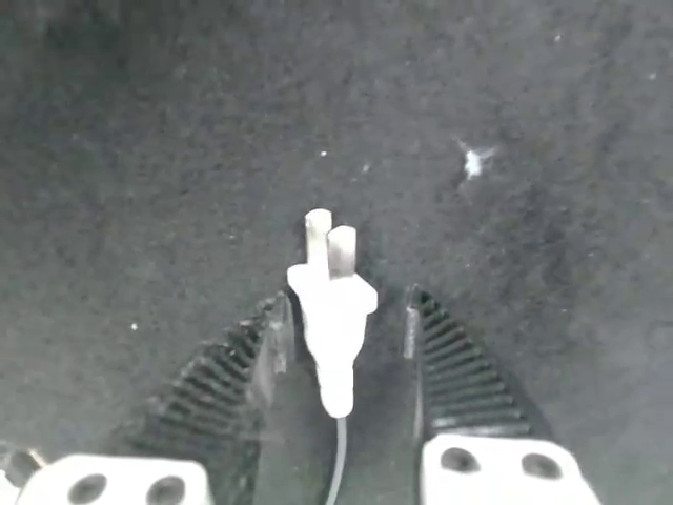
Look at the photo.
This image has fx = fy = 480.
**does the black worktop at pixel column 159, row 126 sit further than 200 millimetres away from the lens**
no

**Length of the straight line joining the black worktop at pixel column 159, row 126 and the white two-prong plug at pixel column 334, row 317, in millimetres? Digits only.**
58

**What's the camera's distance to the white two-prong plug at pixel column 334, row 317, in millimetres? Digits only.**
112

**Is it the case that the spot at pixel column 54, row 487 lies farther from the camera than the spot at pixel column 265, row 65?**
no

**does the spot at pixel column 303, row 406 sit further than 60 millimetres away from the lens**
yes

